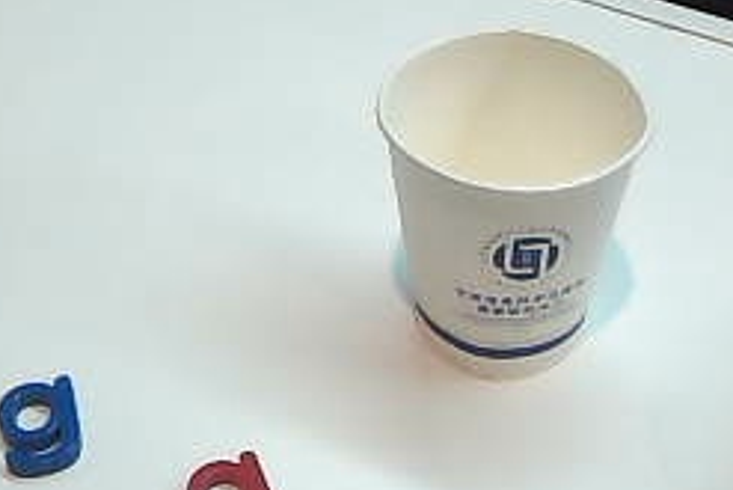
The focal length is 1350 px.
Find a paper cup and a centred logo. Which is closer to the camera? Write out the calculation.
Paper cup: pixel (511, 126), depth ≈ 41.0 cm
Centred logo: pixel (523, 256), depth ≈ 36.9 cm
Comparison: 36.9 < 41.0
Closer to the camera: centred logo
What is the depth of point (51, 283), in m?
0.44
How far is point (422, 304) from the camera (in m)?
0.41
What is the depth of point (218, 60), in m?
0.53
